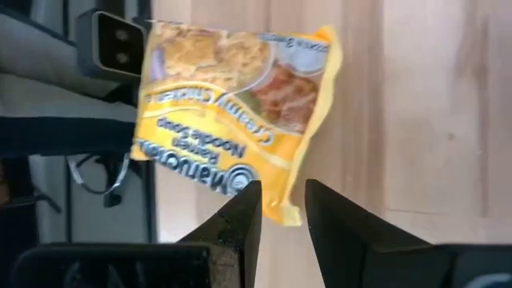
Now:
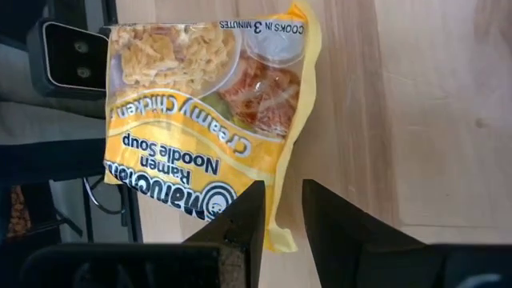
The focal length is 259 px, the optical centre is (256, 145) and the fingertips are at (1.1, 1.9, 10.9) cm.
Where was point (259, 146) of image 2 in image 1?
[281, 138]
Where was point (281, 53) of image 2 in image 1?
[306, 65]
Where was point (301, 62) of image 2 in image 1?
[321, 75]
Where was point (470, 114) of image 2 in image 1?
[445, 128]
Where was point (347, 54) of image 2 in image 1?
[357, 69]
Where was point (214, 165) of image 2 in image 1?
[240, 150]
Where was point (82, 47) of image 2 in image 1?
[122, 36]
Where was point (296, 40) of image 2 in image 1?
[320, 57]
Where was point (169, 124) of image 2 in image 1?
[203, 112]
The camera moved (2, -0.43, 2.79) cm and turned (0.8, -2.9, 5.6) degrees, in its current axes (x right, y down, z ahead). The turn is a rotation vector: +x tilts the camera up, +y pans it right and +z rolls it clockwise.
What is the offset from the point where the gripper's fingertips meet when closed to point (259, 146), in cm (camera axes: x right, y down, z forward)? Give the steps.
Same point in image 1: (281, 138)
Lens distortion: small
With the camera's turn undone = (281, 138) rotated by (-0.8, 2.9, -5.6) degrees = (294, 139)
Shift in x = 294 − 259 = 35 px
Pixels from centre = 294 − 256 = 38 px
Depth = (focal length × move right − pixels from centre × move ahead) / shift = (259 × 2 − 38 × 2.79) / 35 = (518 − 106.02) / 35 = 411.98 / 35 = 11.8 cm
Right of the camera = (x − centre x) × depth / focal length = (259 − 256) × 11.8 / 259 = 0.1 cm
Down from the camera = (y − centre y) × depth / focal length = (146 − 145) × 11.8 / 259 = 0.0 cm
Offset = (right, down, depth) − fingertips = (0.1, 0.0, 11.8) − (1.1, 1.9, 10.9) = (-1.0, -1.9, 0.9) cm
Between the fingers? maybe
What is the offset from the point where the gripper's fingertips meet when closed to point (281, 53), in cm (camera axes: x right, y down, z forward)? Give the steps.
Same point in image 1: (306, 65)
Lens distortion: small
With the camera's turn undone = (306, 65) rotated by (-0.8, 2.9, -5.6) degrees = (312, 63)
Shift in x = 312 − 281 = 31 px
Pixels from centre = 312 − 256 = 56 px
Depth = (focal length × move right − pixels from centre × move ahead) / shift = (259 × 2 − 56 × 2.79) / 31 = (518 − 156.24) / 31 = 361.76 / 31 = 11.7 cm
Right of the camera = (x − centre x) × depth / focal length = (281 − 256) × 11.7 / 259 = 1.1 cm
Down from the camera = (y − centre y) × depth / focal length = (53 − 145) × 11.7 / 259 = -4.2 cm
Offset = (right, down, depth) − fingertips = (1.1, -4.2, 11.7) − (1.1, 1.9, 10.9) = (0.0, -6.1, 0.8) cm
Between the fingers? no
